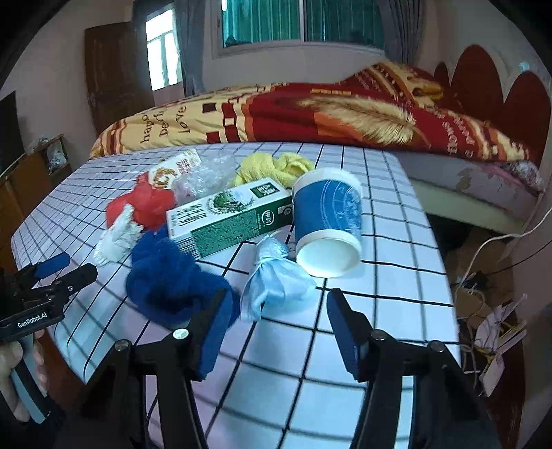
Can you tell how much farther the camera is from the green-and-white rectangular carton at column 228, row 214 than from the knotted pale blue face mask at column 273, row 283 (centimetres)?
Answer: 4.8
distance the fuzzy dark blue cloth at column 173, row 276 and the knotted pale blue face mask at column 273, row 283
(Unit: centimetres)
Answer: 7.4
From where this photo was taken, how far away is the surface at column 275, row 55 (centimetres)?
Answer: 136.8
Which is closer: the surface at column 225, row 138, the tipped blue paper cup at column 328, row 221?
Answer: tipped blue paper cup at column 328, row 221
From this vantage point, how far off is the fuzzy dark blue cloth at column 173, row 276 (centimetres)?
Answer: 14.0
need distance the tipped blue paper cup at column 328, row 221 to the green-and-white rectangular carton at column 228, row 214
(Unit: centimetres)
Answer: 9.5
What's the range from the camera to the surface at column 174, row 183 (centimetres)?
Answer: 25.7
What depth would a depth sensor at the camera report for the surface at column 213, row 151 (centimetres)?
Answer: 44.9
